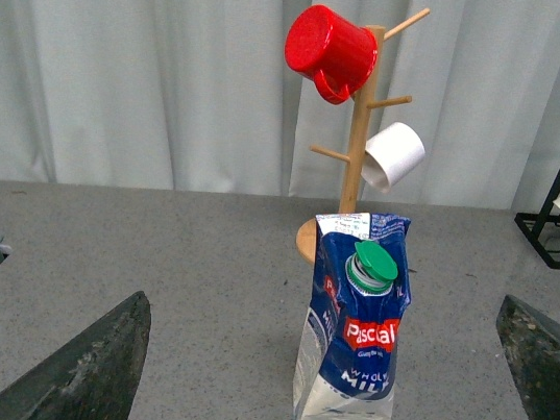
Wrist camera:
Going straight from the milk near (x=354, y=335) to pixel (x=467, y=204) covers 558 millimeters.
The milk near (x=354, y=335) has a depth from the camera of 250 millimeters.
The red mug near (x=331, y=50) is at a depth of 401 millimeters.
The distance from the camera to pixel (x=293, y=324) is 465 millimeters.
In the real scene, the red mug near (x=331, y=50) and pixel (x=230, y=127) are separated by 290 millimeters, point to point.
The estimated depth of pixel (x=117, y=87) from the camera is 633 millimeters.
